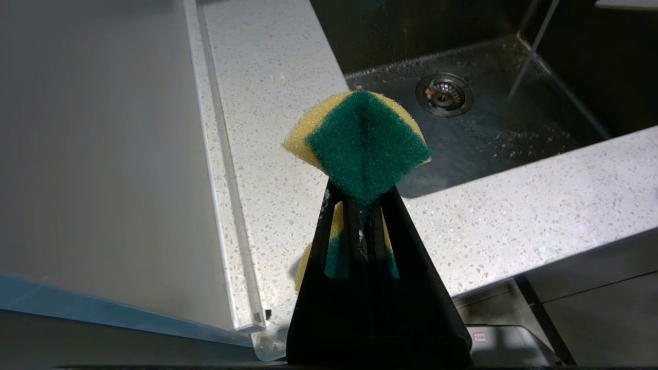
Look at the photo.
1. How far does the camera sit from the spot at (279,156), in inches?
Around 14.4 inches.
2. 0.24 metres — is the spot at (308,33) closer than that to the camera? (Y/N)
N
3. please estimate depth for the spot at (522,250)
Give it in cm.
Looks like 30.8 centimetres.
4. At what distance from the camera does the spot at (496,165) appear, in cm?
Maybe 61.0 centimetres.
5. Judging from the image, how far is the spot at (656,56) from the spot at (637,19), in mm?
70 millimetres
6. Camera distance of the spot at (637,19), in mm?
Close to 549 millimetres.
